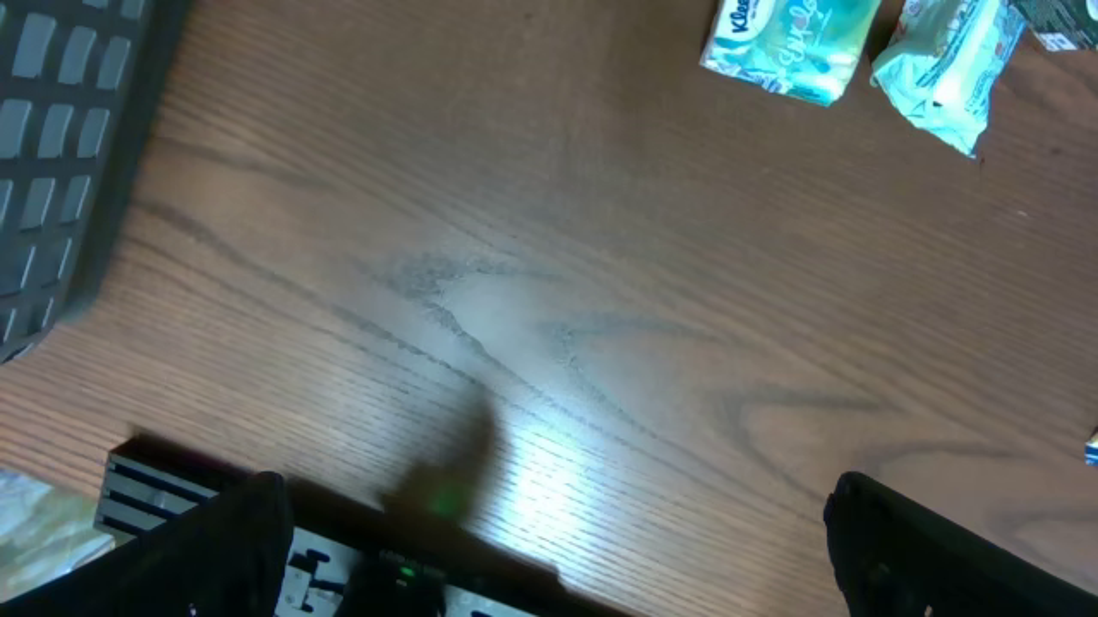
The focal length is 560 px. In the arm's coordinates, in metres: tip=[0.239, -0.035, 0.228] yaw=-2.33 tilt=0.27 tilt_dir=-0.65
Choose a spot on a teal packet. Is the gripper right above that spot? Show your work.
Teal packet: pixel (939, 65)
Where the gripper would land: (561, 289)
Offset right in the picture ≈ 0.176 m
Offset up in the picture ≈ 0.116 m
Picture right, in the arm's axes = (cos(yaw), sin(yaw)) = (cos(-2.33), sin(-2.33)) = (-0.688, -0.725)
Picture up, in the arm's axes = (-sin(yaw), cos(yaw)) = (0.725, -0.688)
Move = offset right × picture right + offset up × picture up = 0.176 × (-0.688, -0.725) + 0.116 × (0.725, -0.688) = (-0.037, -0.207) m
Target = tip + move = (0.239, -0.035) + (-0.037, -0.207) = (0.202, -0.242) m
Distance to move = √((-0.037)² + (-0.207)²) = 0.210 m
Lined up (within 0.02 m)? 0.210 ≥ 0.02, so no
